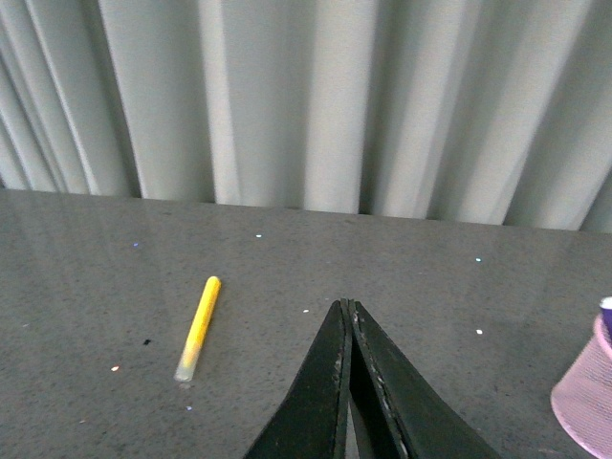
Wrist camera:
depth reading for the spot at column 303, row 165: 61.0 cm
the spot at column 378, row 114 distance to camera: 56.8 cm
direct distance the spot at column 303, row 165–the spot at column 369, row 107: 13.4 cm
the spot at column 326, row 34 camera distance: 48.3 cm
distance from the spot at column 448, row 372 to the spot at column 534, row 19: 42.8 cm
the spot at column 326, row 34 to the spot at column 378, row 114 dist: 13.9 cm
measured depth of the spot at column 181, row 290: 44.8 cm
